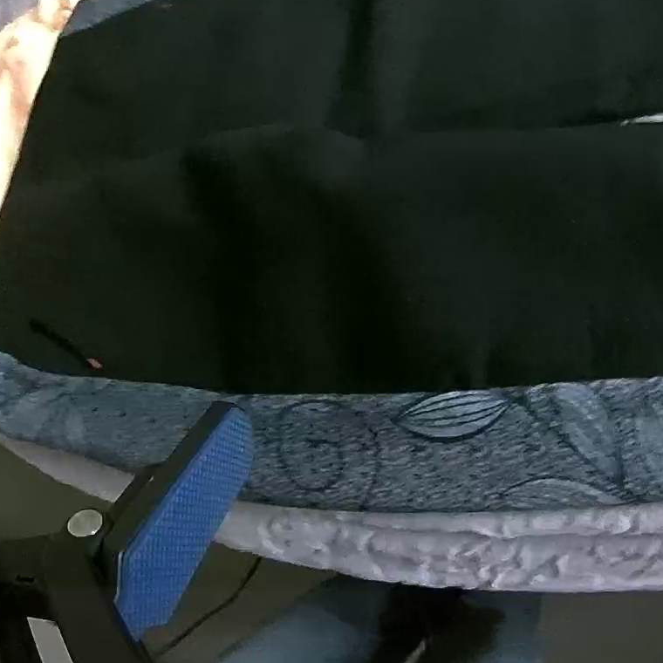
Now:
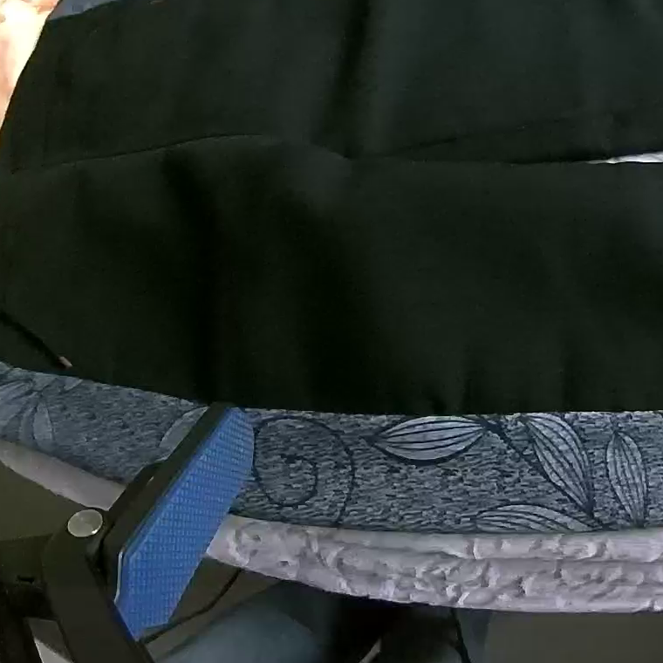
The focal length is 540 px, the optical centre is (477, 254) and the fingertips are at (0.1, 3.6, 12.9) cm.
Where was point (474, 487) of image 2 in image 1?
[501, 463]
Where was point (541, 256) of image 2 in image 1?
[560, 222]
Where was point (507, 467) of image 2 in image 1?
[533, 440]
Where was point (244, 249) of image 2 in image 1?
[264, 236]
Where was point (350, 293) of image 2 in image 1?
[370, 271]
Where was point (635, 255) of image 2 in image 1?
[657, 215]
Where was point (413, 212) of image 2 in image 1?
[428, 185]
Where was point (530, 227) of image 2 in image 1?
[547, 192]
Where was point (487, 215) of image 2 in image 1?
[502, 182]
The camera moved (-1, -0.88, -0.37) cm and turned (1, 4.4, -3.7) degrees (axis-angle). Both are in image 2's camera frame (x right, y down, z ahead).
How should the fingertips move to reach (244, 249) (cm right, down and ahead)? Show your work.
Match in image 1: (264, 236)
Lens distortion: too large to triangulate
Depth by eye ≈ 23.0 cm
Right of the camera ≈ -10.6 cm
Down from the camera ≈ -0.3 cm
Offset = (right, down, depth) - fingertips = (-10.6, -0.3, 23.0) - (0.1, 3.6, 12.9) = (-10.7, -3.9, 10.1) cm
Between the fingers? no
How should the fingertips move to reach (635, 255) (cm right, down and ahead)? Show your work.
Match in image 1: (657, 215)
Lens distortion: small
Corrected for the turn = (657, 215) rotated by (-1, -4.4, 3.7) degrees = (614, 235)
Shift in x = 614 - 635 = -21 px
Pixels from centre = 614 - 477 = 137 px
Depth = (focal length * move right - pixels from centre * move ahead) / shift = (540 * (-1) - 137 * (-0.37)) / (-21) = (-540 - (-50.69)) / (-21) = -489.31 / (-21) = 23.3 cm
Right of the camera ≈ 7.0 cm
Down from the camera ≈ 0.0 cm
Offset = (right, down, depth) - fingertips = (7.0, 0.0, 23.3) - (0.1, 3.6, 12.9) = (6.9, -3.6, 10.4) cm
Between the fingers? no
